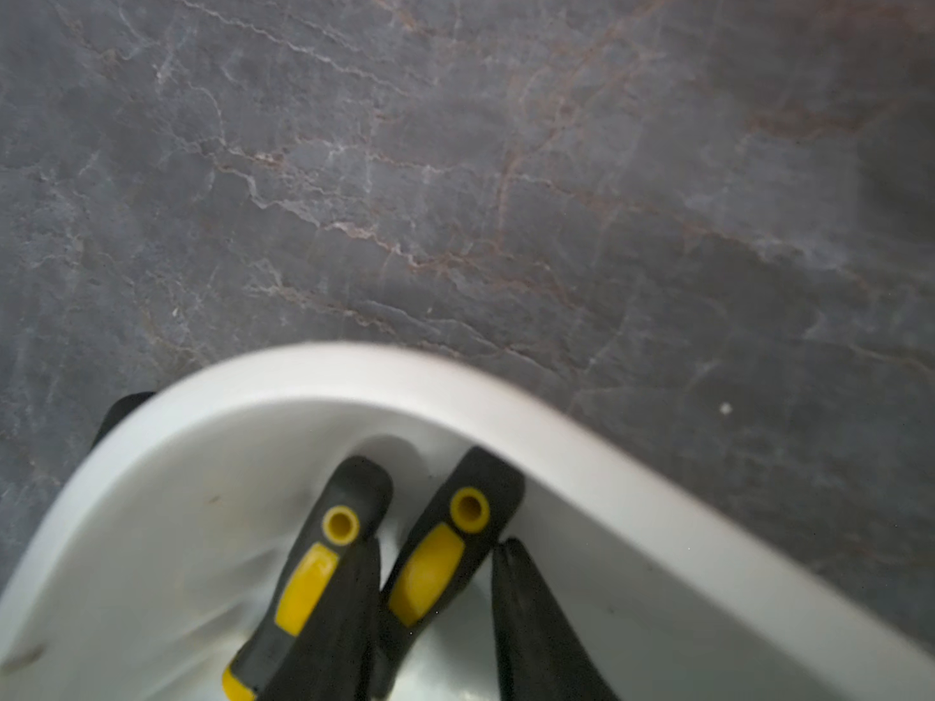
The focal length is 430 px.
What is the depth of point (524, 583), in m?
0.077
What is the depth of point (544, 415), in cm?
4.1
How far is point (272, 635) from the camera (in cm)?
9.4
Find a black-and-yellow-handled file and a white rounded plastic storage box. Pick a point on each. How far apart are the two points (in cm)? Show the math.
Black-and-yellow-handled file: pixel (471, 508), depth ≈ 9.1 cm
White rounded plastic storage box: pixel (139, 590), depth ≈ 7.2 cm
Difference across the image ≈ 5.7 cm
Depth difference = 9.1 - 7.2 = 1.9 cm
Total distance = sqrt(difference across the image^2 + depth difference^2) = sqrt(5.7^2 + 1.9^2) = 6.0 cm
